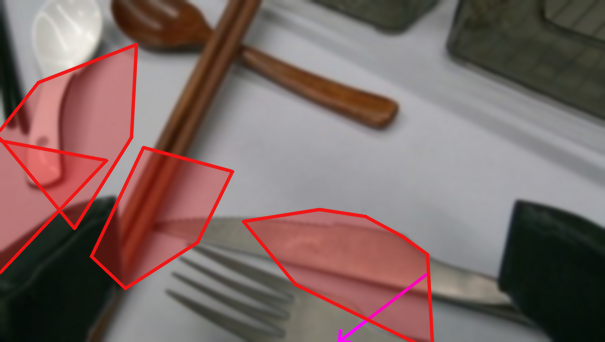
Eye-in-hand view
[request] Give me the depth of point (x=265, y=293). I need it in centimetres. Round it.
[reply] 13 cm
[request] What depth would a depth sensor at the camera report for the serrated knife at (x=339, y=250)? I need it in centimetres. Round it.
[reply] 14 cm
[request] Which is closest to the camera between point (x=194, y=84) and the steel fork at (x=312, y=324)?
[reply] the steel fork at (x=312, y=324)
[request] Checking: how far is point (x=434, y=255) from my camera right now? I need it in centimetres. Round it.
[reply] 14 cm
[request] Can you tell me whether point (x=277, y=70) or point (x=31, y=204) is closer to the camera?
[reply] point (x=31, y=204)
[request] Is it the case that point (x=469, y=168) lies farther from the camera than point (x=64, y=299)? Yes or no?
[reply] yes
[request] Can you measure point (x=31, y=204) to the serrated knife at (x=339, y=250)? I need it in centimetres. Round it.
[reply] 13 cm
